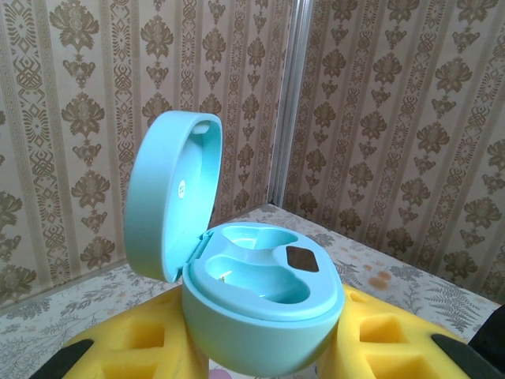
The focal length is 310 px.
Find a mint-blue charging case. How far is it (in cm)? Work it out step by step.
Position in the image: (258, 298)
Edges: (139, 149), (311, 362)
Apparent size = √((311 − 139)² + (362 − 149)²) = 274 px
True size ≈ 6.1 cm
Depth = focal length × true size ÷ apparent size = 310 × 6.1 ÷ 274 = 6.9 cm
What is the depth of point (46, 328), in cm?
46.2
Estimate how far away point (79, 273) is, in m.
0.596
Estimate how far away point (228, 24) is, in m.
0.678
